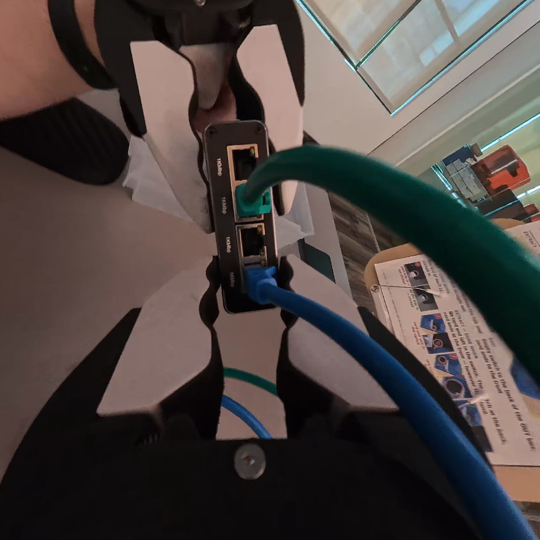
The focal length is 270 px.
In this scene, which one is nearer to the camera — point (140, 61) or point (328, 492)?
point (328, 492)

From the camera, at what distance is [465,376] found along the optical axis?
0.365 metres

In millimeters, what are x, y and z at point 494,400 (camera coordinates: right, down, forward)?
(271, 159, 344)

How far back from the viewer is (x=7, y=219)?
260mm

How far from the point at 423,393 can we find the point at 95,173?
406mm

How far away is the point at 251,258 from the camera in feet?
0.400

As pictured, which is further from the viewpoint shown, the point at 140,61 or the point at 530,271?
the point at 140,61

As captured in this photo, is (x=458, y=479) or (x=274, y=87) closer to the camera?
(x=458, y=479)

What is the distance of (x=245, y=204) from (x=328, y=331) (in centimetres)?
6.3

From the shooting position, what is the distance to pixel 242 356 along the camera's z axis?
1.270ft

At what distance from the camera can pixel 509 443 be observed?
32.3 centimetres

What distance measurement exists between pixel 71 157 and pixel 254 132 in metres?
0.322

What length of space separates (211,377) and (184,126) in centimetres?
11.7

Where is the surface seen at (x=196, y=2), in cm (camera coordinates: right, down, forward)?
(-3.4, -12.4, 12.4)

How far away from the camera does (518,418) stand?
0.328 m

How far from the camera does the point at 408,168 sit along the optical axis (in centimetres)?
336.8

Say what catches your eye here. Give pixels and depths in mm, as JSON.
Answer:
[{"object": "green plug", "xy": [245, 208], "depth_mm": 112}, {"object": "blue plug", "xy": [257, 279], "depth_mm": 107}]

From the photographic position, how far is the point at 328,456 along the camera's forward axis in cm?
5.1
